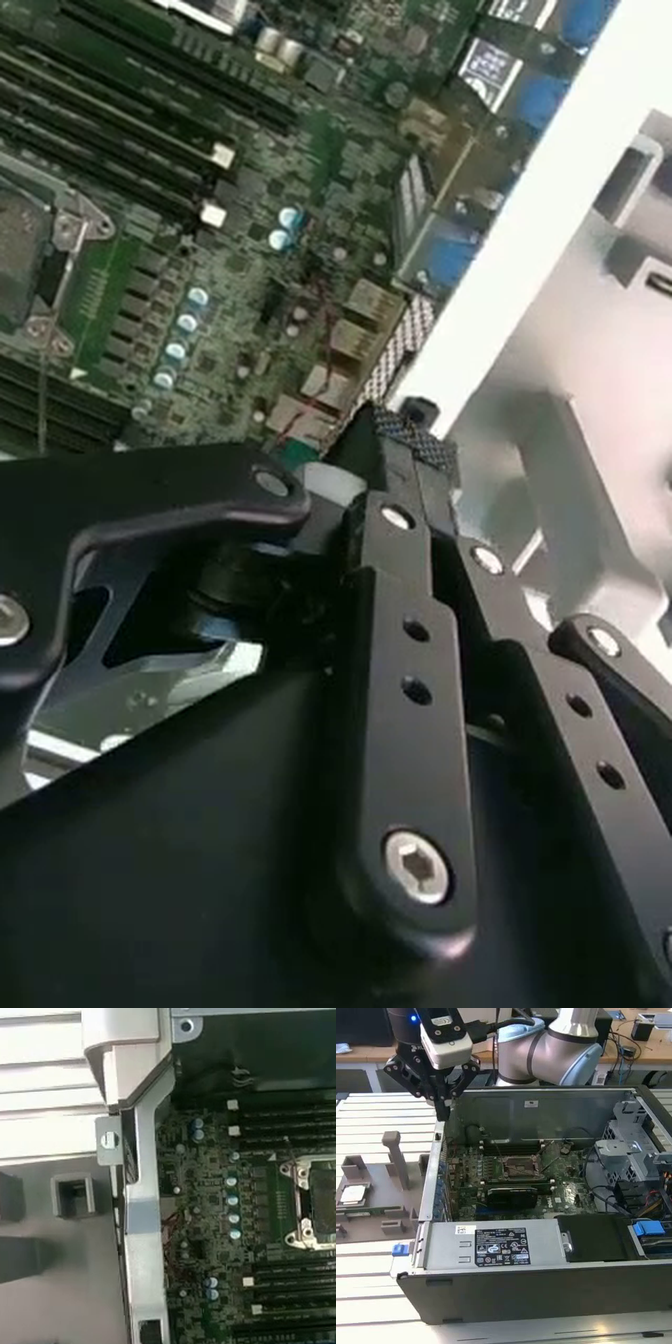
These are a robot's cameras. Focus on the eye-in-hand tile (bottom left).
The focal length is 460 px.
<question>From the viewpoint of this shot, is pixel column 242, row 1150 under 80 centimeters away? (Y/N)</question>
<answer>Y</answer>
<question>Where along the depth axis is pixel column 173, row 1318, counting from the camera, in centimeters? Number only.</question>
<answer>34.6</answer>
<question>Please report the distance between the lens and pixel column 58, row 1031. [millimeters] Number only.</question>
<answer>395</answer>
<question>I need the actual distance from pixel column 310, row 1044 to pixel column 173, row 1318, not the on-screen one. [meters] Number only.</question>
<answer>0.217</answer>
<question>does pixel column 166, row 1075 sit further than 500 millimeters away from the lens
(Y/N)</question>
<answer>N</answer>
